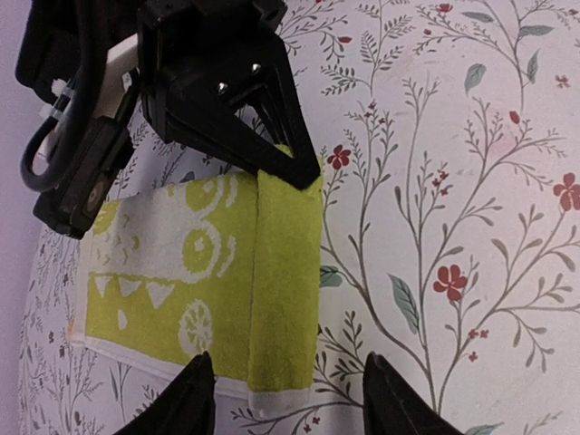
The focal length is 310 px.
Input: distance from camera to the surface at (188, 93)?
Output: Around 12.2 cm.
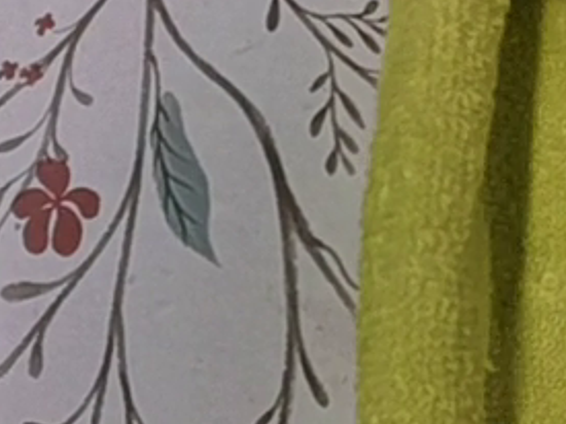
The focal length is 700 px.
Input: distance from camera to the surface at (91, 54)?
Output: Around 11.8 cm.
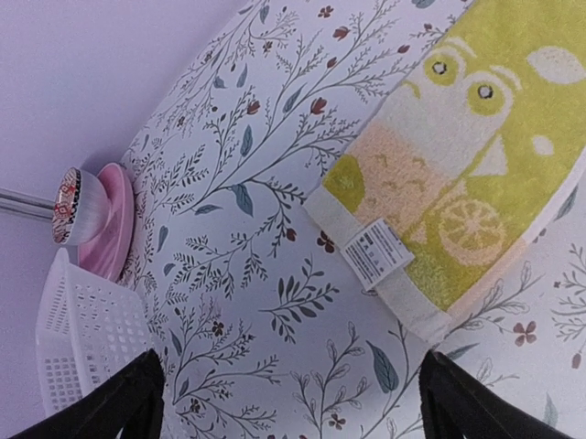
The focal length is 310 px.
Input: distance from camera to the surface at (113, 305)?
Output: Around 28.4 cm.
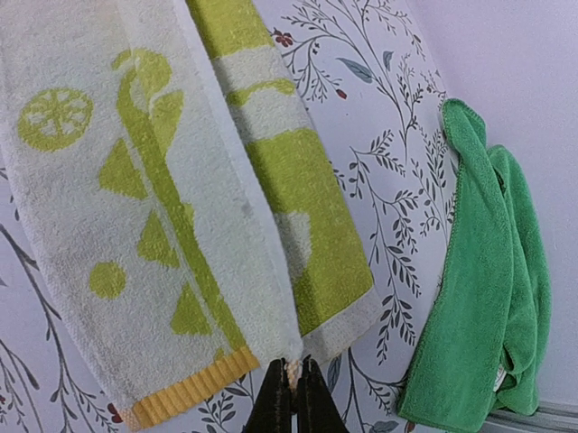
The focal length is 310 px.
Input: distance from camera to the surface at (361, 373)?
Output: Around 16.6 cm.
